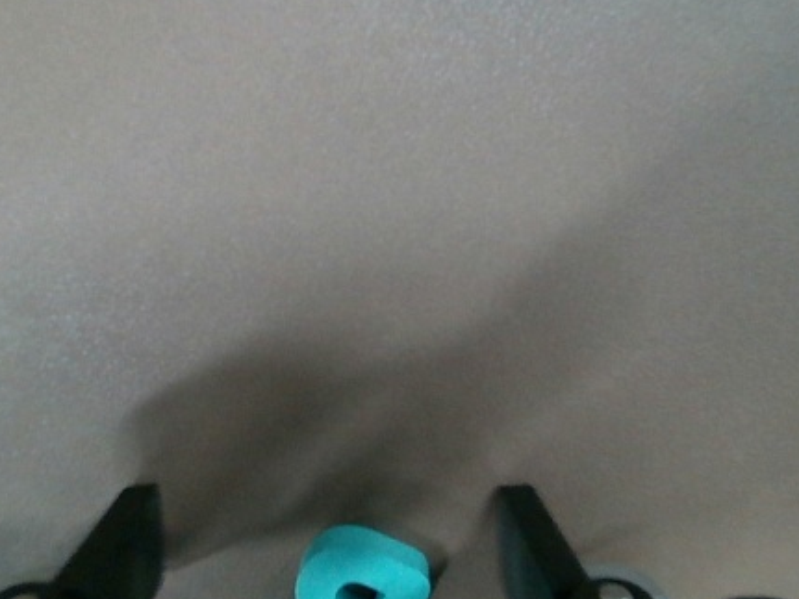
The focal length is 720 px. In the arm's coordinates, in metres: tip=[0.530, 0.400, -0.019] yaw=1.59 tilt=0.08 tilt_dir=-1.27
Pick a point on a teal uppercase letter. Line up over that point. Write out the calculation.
Teal uppercase letter: at (362, 588)
Spot straight below the gripper: (329, 505)
Error right in the image ≈ 0.009 m
Error up in the image ≈ -0.010 m
Image right, in the arm's axes = (cos(yaw), sin(yaw)) = (cos(1.59), sin(1.59)) = (-0.019, 1.000)
Image up, in the arm's axes = (-sin(yaw), cos(yaw)) = (-1.000, -0.019)
Move = error right × image right + error up × image up = 0.009 × (-0.019, 1.000) + (-0.010) × (-1.000, -0.019) = (0.010, 0.009) m
Target = tip + move = (0.530, 0.400) + (0.010, 0.009) = (0.540, 0.409) m
Distance to move = √(0.010² + 0.009²) = 0.013 m
Lined up before moving (within 0.02 m)? 0.013 < 0.02, so yes
